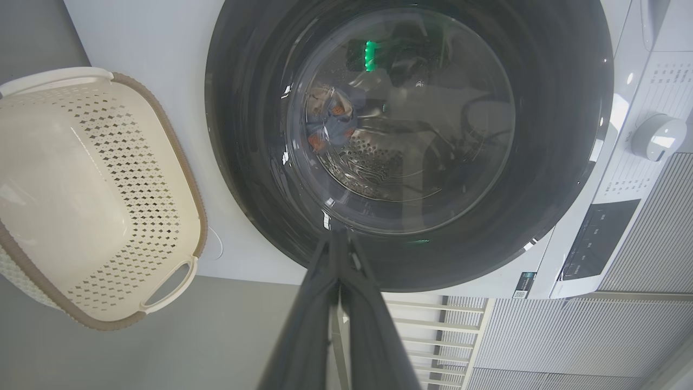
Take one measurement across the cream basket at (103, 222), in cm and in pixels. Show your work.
Physical size: about 30.0 cm
Edges: (103, 70), (103, 329)
Apparent size = 329 - 70 = 259 px
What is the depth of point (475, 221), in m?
0.36
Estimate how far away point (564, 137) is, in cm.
28.5
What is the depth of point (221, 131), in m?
0.35
